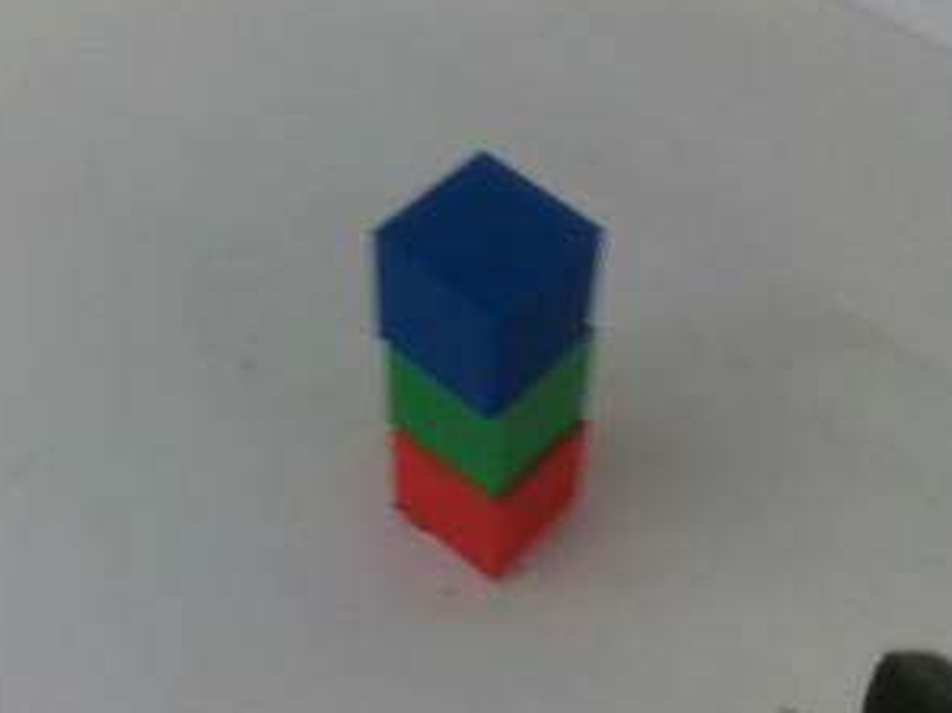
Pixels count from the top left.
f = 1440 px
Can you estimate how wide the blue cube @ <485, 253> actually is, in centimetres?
6.6
